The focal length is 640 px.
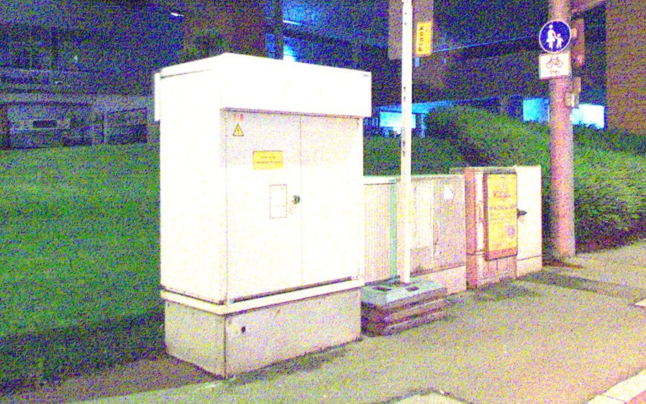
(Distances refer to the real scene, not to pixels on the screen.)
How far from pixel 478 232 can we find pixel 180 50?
8.60 meters

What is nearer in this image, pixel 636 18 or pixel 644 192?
pixel 644 192

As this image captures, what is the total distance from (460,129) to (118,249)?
1112 centimetres

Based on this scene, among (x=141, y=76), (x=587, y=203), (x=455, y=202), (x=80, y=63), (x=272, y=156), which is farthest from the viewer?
(x=80, y=63)

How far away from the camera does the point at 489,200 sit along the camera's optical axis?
672 cm

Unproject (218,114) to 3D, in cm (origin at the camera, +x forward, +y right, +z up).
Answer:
(387, -64, 51)

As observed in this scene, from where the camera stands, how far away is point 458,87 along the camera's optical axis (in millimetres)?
47828

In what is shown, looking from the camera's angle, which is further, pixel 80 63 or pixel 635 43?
pixel 80 63

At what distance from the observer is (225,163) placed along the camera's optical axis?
12.8 ft

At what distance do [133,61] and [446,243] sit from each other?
162 ft

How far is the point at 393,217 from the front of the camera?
5.62m

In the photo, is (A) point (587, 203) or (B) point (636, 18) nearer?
(A) point (587, 203)

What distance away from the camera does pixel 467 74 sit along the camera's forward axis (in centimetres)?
4735

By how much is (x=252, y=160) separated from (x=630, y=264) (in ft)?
18.7

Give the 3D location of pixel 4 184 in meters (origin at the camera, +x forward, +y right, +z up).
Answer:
(8.44, -4.25, 0.22)

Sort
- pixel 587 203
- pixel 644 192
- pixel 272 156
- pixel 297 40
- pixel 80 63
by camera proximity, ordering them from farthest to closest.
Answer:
pixel 297 40
pixel 80 63
pixel 644 192
pixel 587 203
pixel 272 156

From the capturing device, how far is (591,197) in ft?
30.6

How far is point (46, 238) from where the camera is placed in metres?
6.22

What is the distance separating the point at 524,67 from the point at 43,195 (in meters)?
41.1

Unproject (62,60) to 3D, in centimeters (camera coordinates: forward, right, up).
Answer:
(5803, -2419, 1263)

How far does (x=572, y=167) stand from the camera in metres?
9.78

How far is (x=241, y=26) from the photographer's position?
44.5 metres

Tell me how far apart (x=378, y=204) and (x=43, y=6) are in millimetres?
48999
